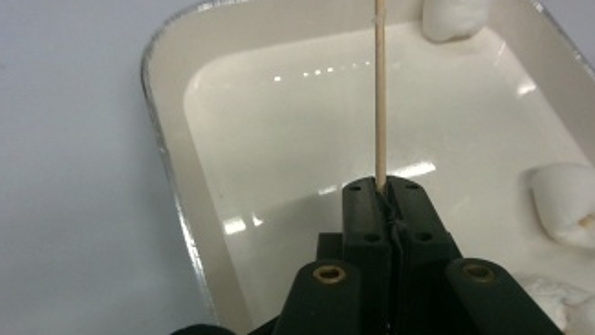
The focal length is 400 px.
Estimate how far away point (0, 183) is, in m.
0.114
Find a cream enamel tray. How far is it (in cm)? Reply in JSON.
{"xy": [260, 61], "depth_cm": 14.5}
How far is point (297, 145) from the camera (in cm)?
13.3
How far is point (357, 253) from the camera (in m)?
0.077
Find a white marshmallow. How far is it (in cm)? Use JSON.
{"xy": [456, 0], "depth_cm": 15.6}
